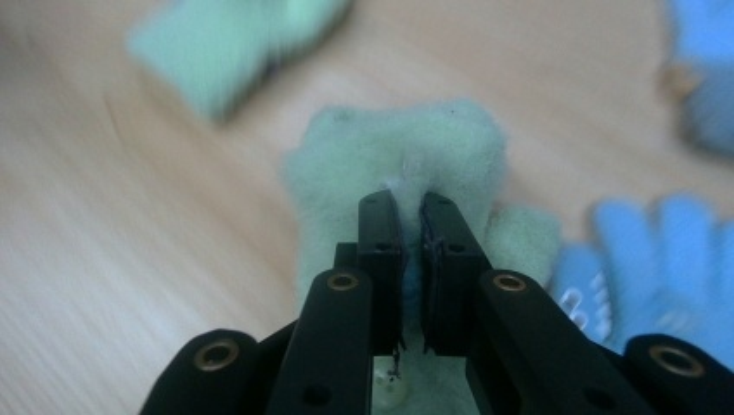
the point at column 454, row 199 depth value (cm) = 8.7
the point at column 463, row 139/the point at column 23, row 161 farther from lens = point at column 23, row 161
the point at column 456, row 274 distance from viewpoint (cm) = 7.1
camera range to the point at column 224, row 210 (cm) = 13.7
